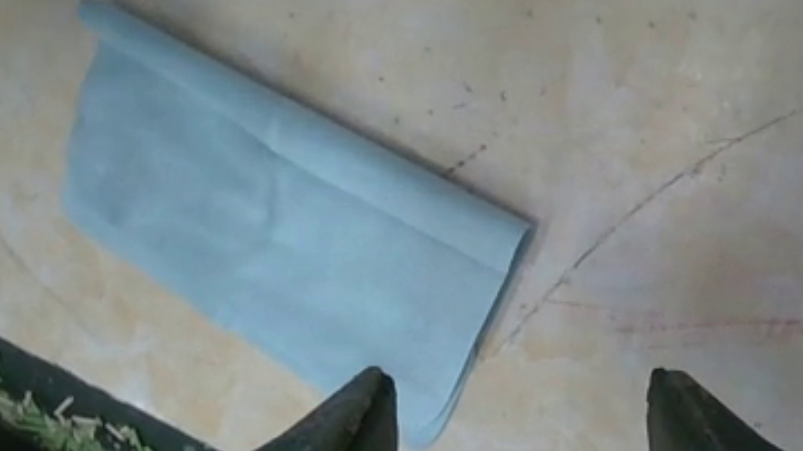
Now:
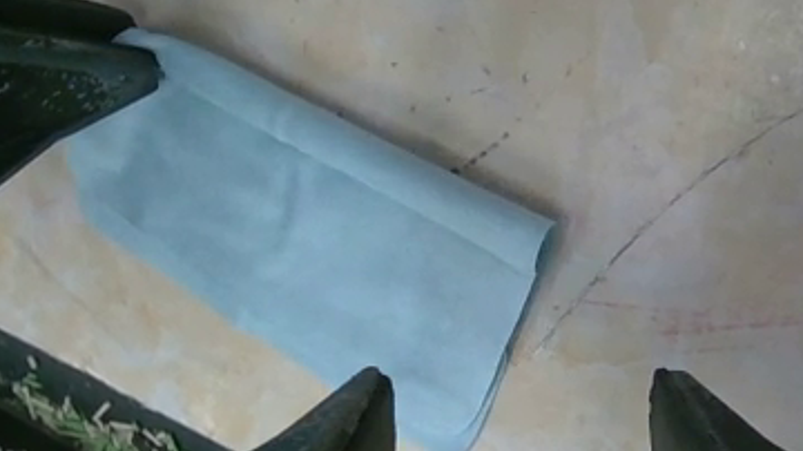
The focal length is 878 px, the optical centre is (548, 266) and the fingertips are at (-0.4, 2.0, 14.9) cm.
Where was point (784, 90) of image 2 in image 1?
[733, 115]
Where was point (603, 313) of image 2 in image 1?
[566, 312]
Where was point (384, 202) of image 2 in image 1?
[362, 206]
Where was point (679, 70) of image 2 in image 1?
[643, 94]
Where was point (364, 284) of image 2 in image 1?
[340, 283]
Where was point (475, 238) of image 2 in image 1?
[451, 241]
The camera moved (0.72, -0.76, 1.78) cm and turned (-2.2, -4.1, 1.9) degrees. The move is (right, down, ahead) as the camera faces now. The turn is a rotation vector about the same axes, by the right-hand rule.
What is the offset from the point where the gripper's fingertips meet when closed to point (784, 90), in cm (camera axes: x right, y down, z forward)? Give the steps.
In image 1: (733, 115)
Lens distortion: small
With the camera's turn undone = (733, 115) rotated by (2.2, 4.1, -1.9) degrees = (796, 70)
Disparity in y = 70 - 90 = -20 px
Pixels from centre = 70 - 266 = -196 px
Depth = (focal length * move down - pixels from centre * move ahead) / disparity = (878 * (-0.76) - (-196) * 1.78) / (-20) = (-667.28 - (-348.88)) / (-20) = -318.4 / (-20) = 15.9 cm
Right of the camera = (x - centre x) * depth / focal length = (784 - 548) * 15.9 / 878 = 4.3 cm
Down from the camera = (y - centre y) * depth / focal length = (90 - 266) * 15.9 / 878 = -3.2 cm
Offset = (right, down, depth) - fingertips = (4.3, -3.2, 15.9) - (-0.4, 2.0, 14.9) = (4.7, -5.2, 1.0) cm
Between the fingers? no
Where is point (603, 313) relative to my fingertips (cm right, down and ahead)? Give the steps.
In image 1: (566, 312)
Lens distortion: small
With the camera's turn undone = (566, 312) rotated by (2.2, 4.1, -1.9) degrees = (630, 277)
Disparity in y = 277 - 313 = -36 px
Pixels from centre = 277 - 266 = 11 px
Depth = (focal length * move down - pixels from centre * move ahead) / disparity = (878 * (-0.76) - 11 * 1.78) / (-36) = (-667.28 - 19.58) / (-36) = -686.86 / (-36) = 19.1 cm
Right of the camera = (x - centre x) * depth / focal length = (603 - 548) * 19.1 / 878 = 1.2 cm
Down from the camera = (y - centre y) * depth / focal length = (313 - 266) * 19.1 / 878 = 1.0 cm
Offset = (right, down, depth) - fingertips = (1.2, 1.0, 19.1) - (-0.4, 2.0, 14.9) = (1.6, -1.0, 4.2) cm
Between the fingers? no
